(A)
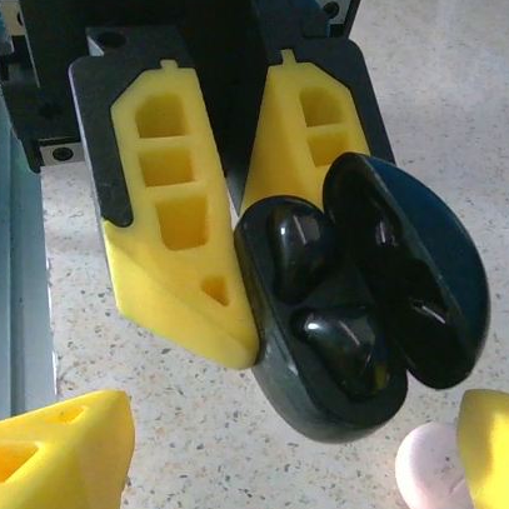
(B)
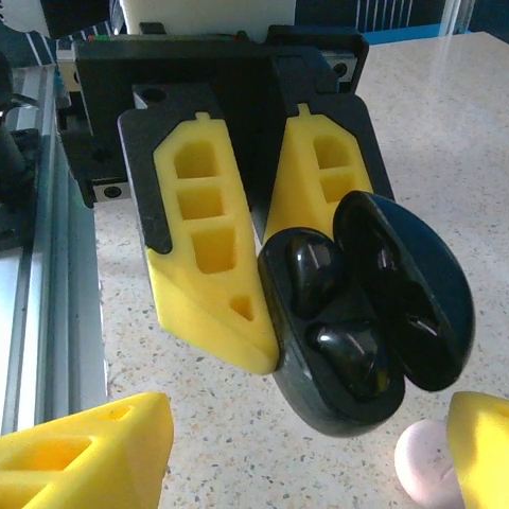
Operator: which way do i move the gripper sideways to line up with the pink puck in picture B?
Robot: right
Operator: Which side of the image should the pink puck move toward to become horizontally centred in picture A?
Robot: left
